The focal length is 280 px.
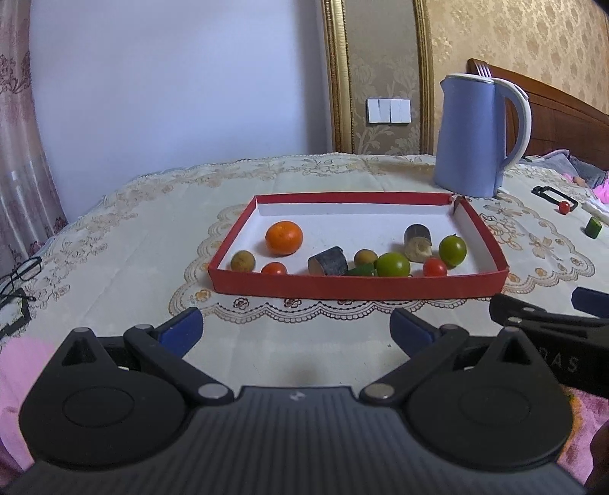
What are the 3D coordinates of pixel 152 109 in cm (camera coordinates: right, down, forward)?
(-53.0, -48.1, 85.5)

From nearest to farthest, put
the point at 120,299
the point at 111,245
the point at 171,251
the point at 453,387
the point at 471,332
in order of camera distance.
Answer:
the point at 453,387 → the point at 471,332 → the point at 120,299 → the point at 171,251 → the point at 111,245

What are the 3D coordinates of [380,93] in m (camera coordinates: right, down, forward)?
(0.286, -0.511, 0.859)

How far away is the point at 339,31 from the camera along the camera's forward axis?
2.384 ft

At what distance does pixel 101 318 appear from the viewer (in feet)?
0.844

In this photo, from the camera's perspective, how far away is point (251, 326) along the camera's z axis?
0.813 feet

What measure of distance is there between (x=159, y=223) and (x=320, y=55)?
78.4cm

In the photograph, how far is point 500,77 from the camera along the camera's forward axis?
835mm

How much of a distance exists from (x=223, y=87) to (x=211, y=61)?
0.110m

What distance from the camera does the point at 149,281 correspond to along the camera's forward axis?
0.313 metres

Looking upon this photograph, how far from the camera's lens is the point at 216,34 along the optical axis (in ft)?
2.516

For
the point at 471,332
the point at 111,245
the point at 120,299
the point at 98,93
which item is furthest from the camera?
the point at 98,93

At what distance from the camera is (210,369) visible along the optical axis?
206mm

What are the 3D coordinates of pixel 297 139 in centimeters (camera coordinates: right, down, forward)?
(-0.3, -37.2, 99.4)

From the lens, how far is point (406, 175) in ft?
1.828

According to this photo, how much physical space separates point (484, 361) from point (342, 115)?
93.3cm

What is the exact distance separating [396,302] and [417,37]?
3.279ft

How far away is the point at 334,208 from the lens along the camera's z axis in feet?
1.343

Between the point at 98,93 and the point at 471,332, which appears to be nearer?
the point at 471,332

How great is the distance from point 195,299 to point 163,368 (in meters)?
0.227

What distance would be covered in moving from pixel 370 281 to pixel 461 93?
0.398m

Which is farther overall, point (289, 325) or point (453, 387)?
point (289, 325)

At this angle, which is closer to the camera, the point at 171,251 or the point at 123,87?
the point at 171,251
